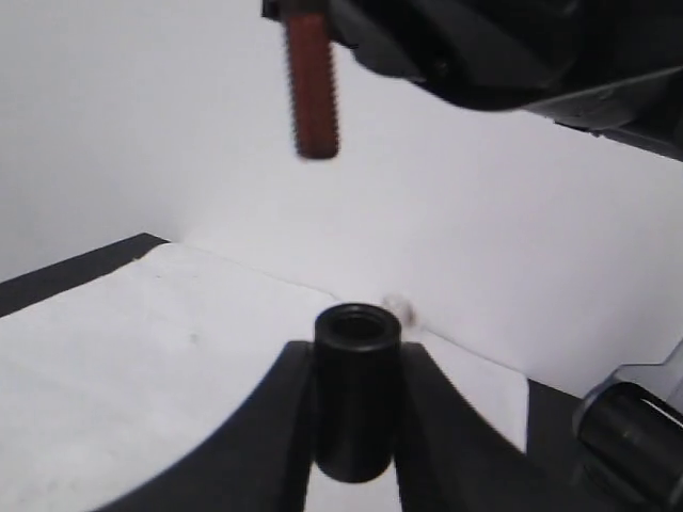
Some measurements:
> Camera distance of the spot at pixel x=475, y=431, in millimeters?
80 mm.
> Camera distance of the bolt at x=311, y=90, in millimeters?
98 mm.
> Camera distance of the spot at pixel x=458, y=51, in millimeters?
131 mm.
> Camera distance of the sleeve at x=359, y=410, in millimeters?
102 mm.
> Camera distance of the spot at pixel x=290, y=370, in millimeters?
99 mm.
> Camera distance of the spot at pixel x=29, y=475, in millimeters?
425 mm.
